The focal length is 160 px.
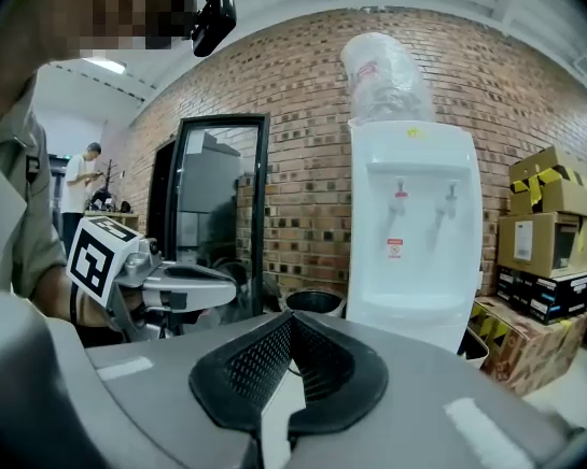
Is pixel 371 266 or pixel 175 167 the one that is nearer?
pixel 371 266

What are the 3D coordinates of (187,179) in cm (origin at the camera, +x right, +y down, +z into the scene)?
(-41.8, -21.9, 55.8)

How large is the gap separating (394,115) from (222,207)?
629 mm

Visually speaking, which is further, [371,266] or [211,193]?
[211,193]

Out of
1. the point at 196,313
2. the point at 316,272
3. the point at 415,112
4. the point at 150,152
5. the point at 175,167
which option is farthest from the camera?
the point at 150,152

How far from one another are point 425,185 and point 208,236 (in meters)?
0.70

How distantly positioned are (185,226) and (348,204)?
0.70m

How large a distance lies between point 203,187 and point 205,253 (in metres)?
0.26

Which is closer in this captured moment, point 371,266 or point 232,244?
point 371,266

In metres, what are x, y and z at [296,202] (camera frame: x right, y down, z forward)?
(0.016, -0.160, 0.806)

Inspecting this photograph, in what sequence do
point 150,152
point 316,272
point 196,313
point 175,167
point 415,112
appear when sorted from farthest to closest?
point 150,152, point 316,272, point 175,167, point 415,112, point 196,313

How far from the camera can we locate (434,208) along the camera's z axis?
28.7cm

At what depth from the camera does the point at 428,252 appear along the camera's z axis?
29.5cm

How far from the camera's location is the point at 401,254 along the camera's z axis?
0.32m

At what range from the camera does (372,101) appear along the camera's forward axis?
33.5 centimetres

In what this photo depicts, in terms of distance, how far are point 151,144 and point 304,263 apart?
2.25m

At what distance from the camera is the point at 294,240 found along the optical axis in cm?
81.6

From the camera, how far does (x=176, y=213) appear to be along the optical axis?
0.54 m

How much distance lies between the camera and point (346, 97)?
2.262 ft

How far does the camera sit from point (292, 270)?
824mm

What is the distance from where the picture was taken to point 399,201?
27.8 cm

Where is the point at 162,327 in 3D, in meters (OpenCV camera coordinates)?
(-0.159, 0.113, 0.149)

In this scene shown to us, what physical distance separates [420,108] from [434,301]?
0.47m
